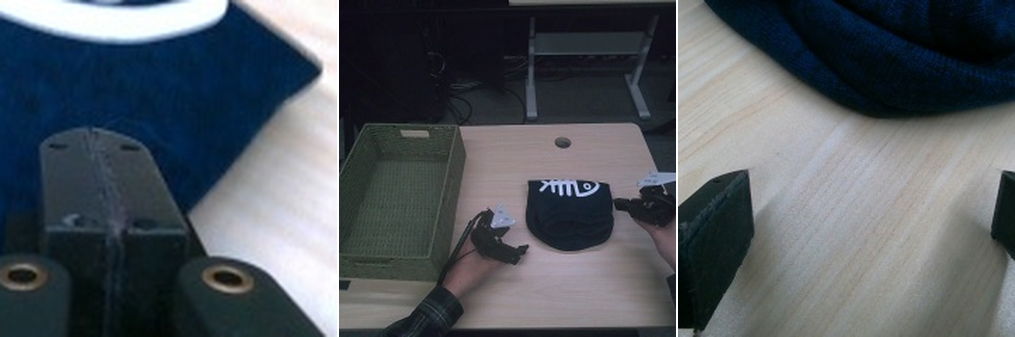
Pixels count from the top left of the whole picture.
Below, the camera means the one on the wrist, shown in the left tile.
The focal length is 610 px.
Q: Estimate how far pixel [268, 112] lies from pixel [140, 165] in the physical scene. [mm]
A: 95 mm.
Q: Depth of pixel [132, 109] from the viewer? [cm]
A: 17.0 cm.
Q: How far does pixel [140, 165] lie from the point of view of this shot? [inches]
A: 3.8 in.
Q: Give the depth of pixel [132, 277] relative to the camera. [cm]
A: 7.8 cm.
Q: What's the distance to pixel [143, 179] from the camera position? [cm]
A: 9.1 cm.
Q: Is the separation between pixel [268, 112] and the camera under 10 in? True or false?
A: True.
